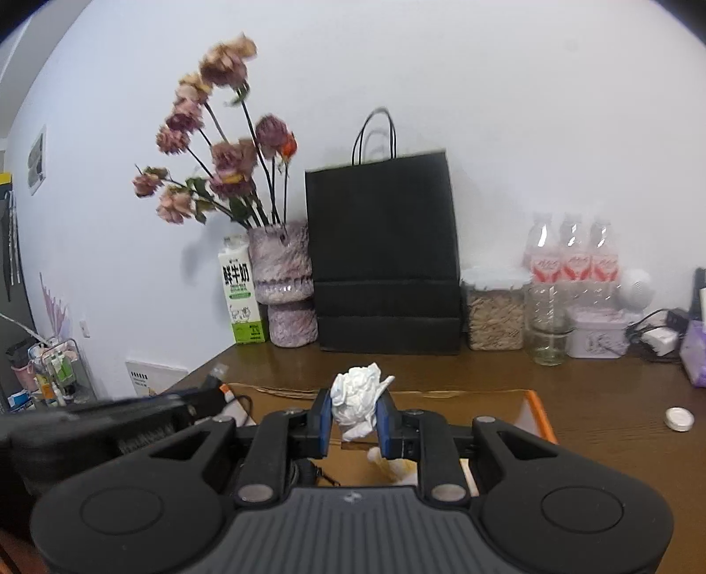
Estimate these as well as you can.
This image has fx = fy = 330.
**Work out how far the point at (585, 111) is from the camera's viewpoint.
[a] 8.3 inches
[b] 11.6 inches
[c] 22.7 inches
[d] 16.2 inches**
d

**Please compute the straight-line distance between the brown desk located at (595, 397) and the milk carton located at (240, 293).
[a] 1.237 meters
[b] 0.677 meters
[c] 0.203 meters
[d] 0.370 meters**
b

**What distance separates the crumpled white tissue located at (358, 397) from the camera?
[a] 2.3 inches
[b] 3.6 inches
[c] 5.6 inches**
c

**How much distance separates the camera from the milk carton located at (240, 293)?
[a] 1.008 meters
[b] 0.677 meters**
b

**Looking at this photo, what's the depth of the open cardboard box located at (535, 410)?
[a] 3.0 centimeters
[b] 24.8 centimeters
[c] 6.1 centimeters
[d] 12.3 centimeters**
b

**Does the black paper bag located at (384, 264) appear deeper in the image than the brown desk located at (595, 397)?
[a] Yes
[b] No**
a

